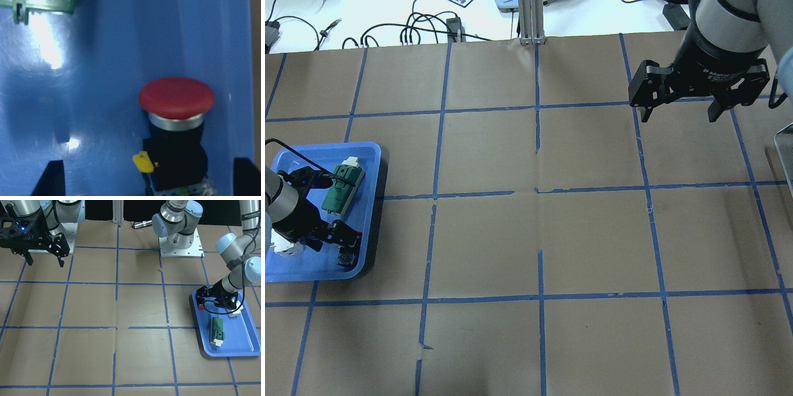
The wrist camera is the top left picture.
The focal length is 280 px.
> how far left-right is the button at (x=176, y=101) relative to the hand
right by 1.3 cm
